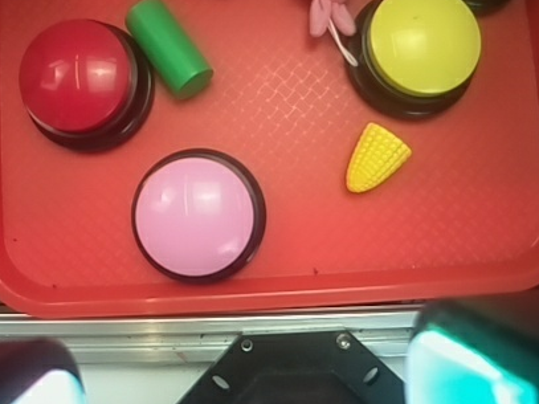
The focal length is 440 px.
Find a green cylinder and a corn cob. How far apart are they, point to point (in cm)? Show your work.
Green cylinder: at (171, 47), depth: about 26.6 cm
Corn cob: at (376, 158), depth: about 27.3 cm
Difference across the image: about 14.4 cm
Depth difference = 27.3 - 26.6 = 0.7 cm
Distance = sqrt(difference across the image^2 + depth difference^2) = sqrt(14.4^2 + 0.7^2) = 14.4 cm
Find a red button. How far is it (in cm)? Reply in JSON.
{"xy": [81, 78], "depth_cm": 25.9}
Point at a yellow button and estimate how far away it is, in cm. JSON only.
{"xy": [420, 43], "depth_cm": 26.0}
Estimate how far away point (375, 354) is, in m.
0.277
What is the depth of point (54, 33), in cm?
26.1
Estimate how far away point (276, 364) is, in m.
0.267
